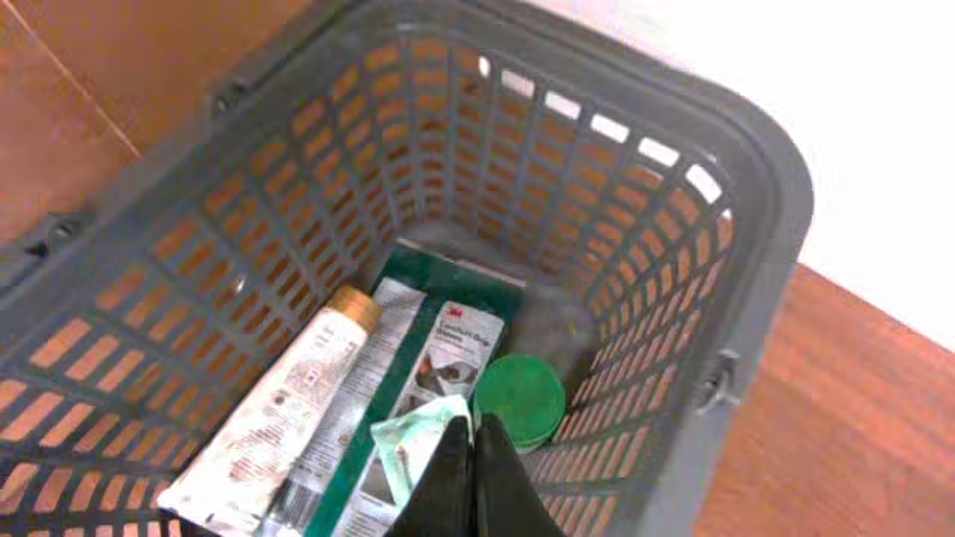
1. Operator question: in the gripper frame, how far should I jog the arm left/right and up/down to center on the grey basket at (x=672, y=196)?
5.1 inches to the right and 1.0 inches down
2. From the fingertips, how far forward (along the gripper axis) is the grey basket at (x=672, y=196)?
approximately 9.4 inches
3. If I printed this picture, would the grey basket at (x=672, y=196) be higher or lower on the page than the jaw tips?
higher
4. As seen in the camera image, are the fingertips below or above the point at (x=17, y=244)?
below
